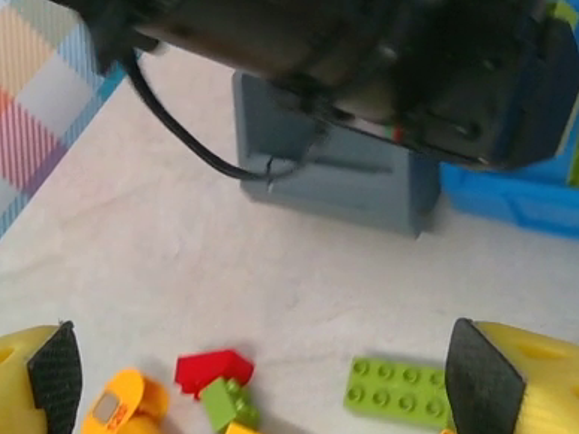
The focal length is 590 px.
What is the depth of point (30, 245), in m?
0.666
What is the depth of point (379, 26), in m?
0.172
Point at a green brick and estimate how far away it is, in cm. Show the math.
Location: (384, 391)
Endpoints: (395, 420), (404, 364)
Span in pixels = sqrt((404 - 395)**2 + (420 - 364)**2) = 57 px
Actual span ~ 3.1 cm
Distance = focal length * actual span / span in pixels = 590 * 3.1 / 57 = 32.1 cm
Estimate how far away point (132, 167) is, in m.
0.663
